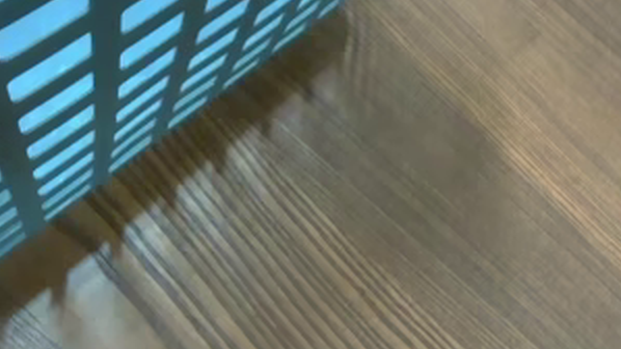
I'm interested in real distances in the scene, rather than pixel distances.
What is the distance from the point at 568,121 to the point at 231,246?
0.249m

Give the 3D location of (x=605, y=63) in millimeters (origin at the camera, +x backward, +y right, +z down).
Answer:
(-487, 215, -81)

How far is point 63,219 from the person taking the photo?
14.04 inches

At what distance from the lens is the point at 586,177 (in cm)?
44.5

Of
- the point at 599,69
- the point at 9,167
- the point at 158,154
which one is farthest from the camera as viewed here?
the point at 599,69

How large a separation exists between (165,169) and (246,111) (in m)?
0.060

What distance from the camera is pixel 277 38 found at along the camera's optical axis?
1.148ft

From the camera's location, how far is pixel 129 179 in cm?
37.3

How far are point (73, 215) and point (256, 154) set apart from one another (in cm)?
10.5

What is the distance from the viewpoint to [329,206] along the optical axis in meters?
0.394

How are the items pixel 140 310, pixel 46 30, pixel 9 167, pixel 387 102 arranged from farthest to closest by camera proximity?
pixel 387 102 → pixel 140 310 → pixel 9 167 → pixel 46 30

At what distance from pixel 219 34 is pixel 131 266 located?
0.475 ft

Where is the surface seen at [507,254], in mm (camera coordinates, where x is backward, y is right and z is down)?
(-409, 122, 50)

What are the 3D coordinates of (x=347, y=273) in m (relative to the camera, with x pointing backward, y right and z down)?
(-0.381, 0.022, 0.056)

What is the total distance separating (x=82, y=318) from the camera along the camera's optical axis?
1.117ft

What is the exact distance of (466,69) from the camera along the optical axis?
45.5 cm

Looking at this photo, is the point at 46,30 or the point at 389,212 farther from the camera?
the point at 389,212

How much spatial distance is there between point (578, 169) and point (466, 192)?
0.088m

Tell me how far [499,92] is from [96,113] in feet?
0.964

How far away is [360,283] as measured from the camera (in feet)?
1.248

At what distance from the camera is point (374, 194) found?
0.404 m

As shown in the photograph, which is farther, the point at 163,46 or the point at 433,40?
the point at 433,40

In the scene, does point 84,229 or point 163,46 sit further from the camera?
point 84,229
